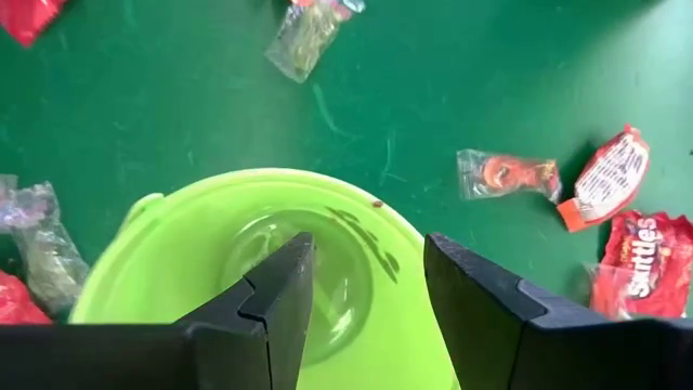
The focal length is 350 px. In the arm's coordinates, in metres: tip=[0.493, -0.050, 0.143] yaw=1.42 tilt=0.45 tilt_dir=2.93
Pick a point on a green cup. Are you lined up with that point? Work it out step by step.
Green cup: pixel (198, 233)
Spot straight below the gripper: (354, 237)
Gap right in the picture ≈ -0.083 m
Gap up in the picture ≈ 0.003 m
Picture right, in the arm's axes = (cos(yaw), sin(yaw)) = (cos(1.42), sin(1.42)) = (0.150, 0.989)
Picture up, in the arm's axes = (-sin(yaw), cos(yaw)) = (-0.989, 0.150)
Move = gap right · picture right + gap up · picture up = -0.083 · (0.150, 0.989) + 0.003 · (-0.989, 0.150) = (-0.015, -0.082) m
Goal = tip + move = (0.493, -0.050) + (-0.015, -0.082) = (0.478, -0.132) m
Length of the move = √((-0.015)² + (-0.082)²) = 0.083 m
Lined up (within 0.02 m)? 0.083 ≥ 0.02, so no
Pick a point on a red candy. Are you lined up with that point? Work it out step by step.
Red candy: pixel (641, 283)
Spot straight below the gripper: (354, 237)
Gap right in the picture ≈ 0.207 m
Gap up in the picture ≈ -0.034 m
Picture right, in the arm's axes = (cos(yaw), sin(yaw)) = (cos(1.42), sin(1.42)) = (0.150, 0.989)
Picture up, in the arm's axes = (-sin(yaw), cos(yaw)) = (-0.989, 0.150)
Move = gap right · picture right + gap up · picture up = 0.207 · (0.150, 0.989) + (-0.034) · (-0.989, 0.150) = (0.065, 0.200) m
Goal = tip + move = (0.493, -0.050) + (0.065, 0.200) = (0.558, 0.150) m
Length of the move = √(0.065² + 0.200²) = 0.210 m
Lined up (within 0.02 m)? 0.210 ≥ 0.02, so no
